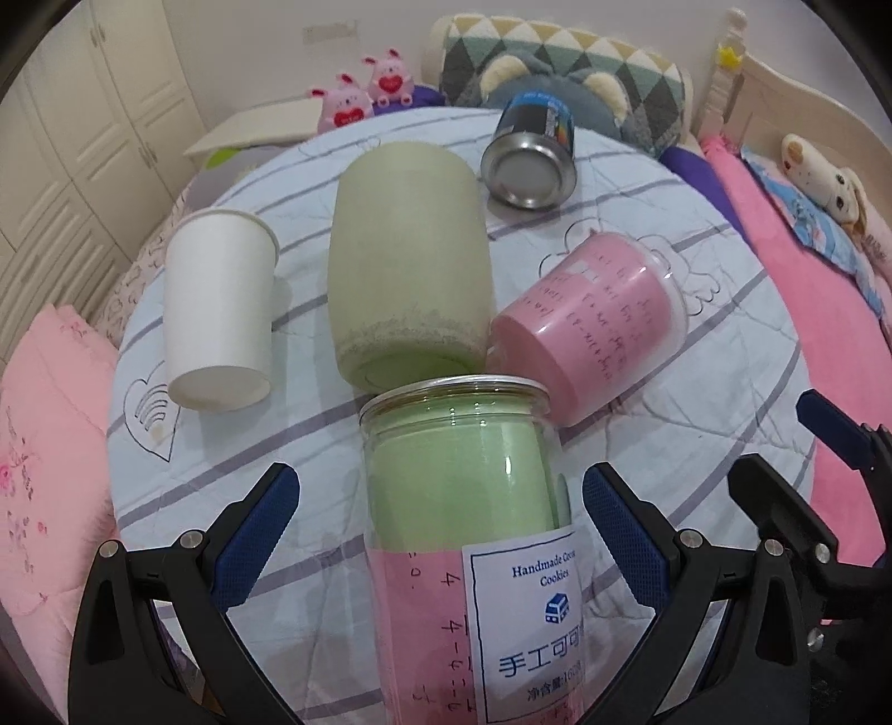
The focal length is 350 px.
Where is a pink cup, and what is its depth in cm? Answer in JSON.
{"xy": [591, 324], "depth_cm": 11.6}
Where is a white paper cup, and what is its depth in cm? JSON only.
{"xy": [218, 307], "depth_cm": 13.0}
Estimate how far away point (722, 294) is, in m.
0.18
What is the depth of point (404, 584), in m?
0.08
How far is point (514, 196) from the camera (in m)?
0.22
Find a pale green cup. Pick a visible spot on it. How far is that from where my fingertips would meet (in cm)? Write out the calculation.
Where the fingertips would meet: pixel (437, 456), depth ≈ 13.1 cm
Pale green cup: pixel (407, 268), depth ≈ 12.3 cm
Ahead = object depth - fingertip depth = 12.3 - 13.1 = -0.8 cm
Right of the fingertips ≈ -1.1 cm
Down from the fingertips ≈ -7.1 cm
Straight-line distance = √(ahead² + right² + down²) = √((-0.8)² + (-1.1)² + (-7.1)²) = 7.2 cm
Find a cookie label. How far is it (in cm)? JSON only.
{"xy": [522, 623], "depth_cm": 7.0}
